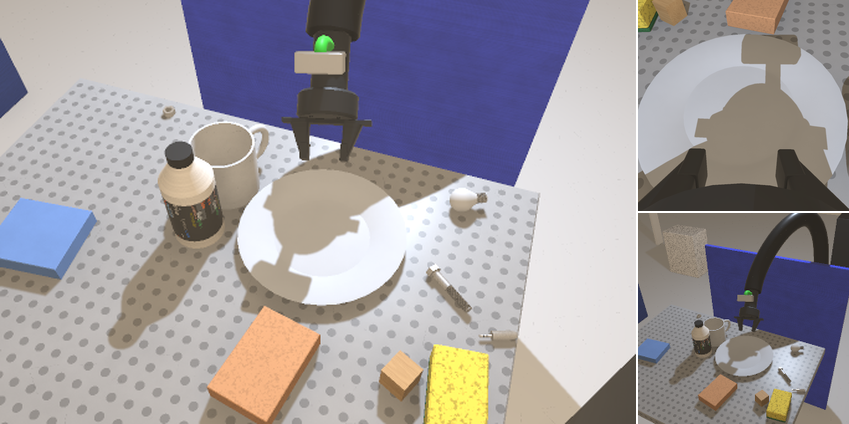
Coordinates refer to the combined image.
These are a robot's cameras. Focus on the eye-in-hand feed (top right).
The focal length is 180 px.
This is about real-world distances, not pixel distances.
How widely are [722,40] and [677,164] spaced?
16.0 centimetres

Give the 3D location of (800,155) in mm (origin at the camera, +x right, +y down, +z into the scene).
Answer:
(50, 44, 162)

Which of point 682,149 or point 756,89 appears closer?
point 682,149

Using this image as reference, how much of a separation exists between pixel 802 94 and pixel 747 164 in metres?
0.094

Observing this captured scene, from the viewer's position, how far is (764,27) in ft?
0.835

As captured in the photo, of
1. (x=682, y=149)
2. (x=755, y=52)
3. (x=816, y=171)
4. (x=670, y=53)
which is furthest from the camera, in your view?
(x=670, y=53)

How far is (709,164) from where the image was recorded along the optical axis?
16.8 cm

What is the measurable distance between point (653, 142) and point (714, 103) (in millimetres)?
71

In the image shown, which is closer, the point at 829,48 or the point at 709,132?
the point at 709,132

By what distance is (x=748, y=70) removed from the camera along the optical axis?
0.737 ft

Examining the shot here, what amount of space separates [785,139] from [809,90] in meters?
0.060

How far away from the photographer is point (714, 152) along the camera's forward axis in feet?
0.577

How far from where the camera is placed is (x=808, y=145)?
0.166 meters

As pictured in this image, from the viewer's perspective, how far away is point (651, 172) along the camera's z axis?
0.522 ft

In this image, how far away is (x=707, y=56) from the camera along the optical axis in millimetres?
231

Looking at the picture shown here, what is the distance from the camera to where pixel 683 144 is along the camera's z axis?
0.588ft

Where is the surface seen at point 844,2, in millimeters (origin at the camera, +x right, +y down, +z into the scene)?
(158, -161, 286)
